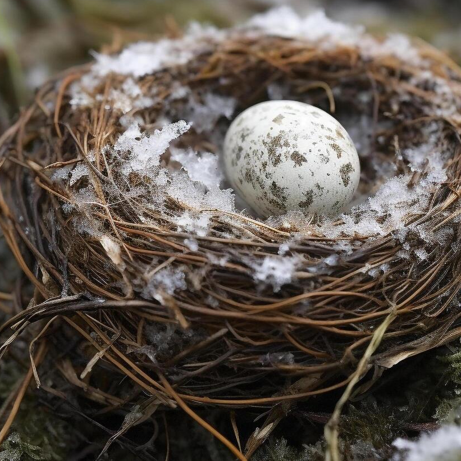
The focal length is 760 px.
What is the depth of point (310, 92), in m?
0.17
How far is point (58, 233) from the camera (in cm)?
13.0
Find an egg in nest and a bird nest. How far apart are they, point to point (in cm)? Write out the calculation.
Egg in nest: at (291, 159), depth ≈ 13.9 cm
Bird nest: at (231, 265), depth ≈ 12.2 cm
Gap across the image ≈ 2.0 cm
Depth gap = 13.9 − 12.2 = 1.7 cm
Straight-line distance = √(gap across the image² + depth gap²) = √(2.0² + 1.7²) = 2.6 cm
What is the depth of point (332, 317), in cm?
12.3
